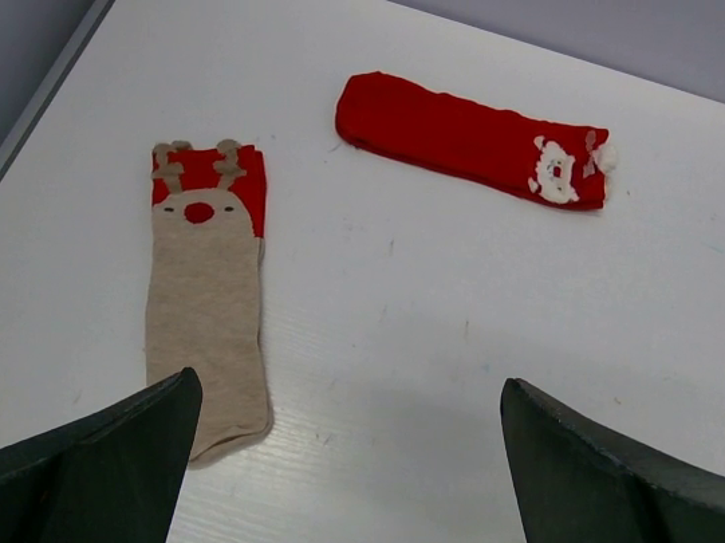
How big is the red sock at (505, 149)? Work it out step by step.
Physical size ≈ 23.7 cm
Endpoints: (336, 107), (606, 175)
Size in pixels = √((606 - 336)² + (175 - 107)²) = 278 px
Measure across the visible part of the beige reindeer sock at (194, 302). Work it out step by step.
Physical size ≈ 7.8 cm
Endpoints: (148, 304), (261, 301)
Size in pixels = √((261 - 148)² + (304 - 301)²) = 113 px
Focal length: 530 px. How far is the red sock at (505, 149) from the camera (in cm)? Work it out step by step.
Depth = focal length · physical size / size in pixels = 530 · 23.7 / 278 = 45.2 cm
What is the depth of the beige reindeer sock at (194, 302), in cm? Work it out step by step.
Depth = focal length · physical size / size in pixels = 530 · 7.8 / 113 = 36.6 cm
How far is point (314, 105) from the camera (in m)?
0.456
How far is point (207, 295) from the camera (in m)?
0.369
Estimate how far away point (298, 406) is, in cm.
36.3
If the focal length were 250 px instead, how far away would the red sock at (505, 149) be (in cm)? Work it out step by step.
Depth = focal length · physical size / size in pixels = 250 · 23.7 / 278 = 21.3 cm
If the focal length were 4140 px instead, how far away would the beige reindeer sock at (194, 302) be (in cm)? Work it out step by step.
Depth = focal length · physical size / size in pixels = 4140 · 7.8 / 113 = 285.8 cm
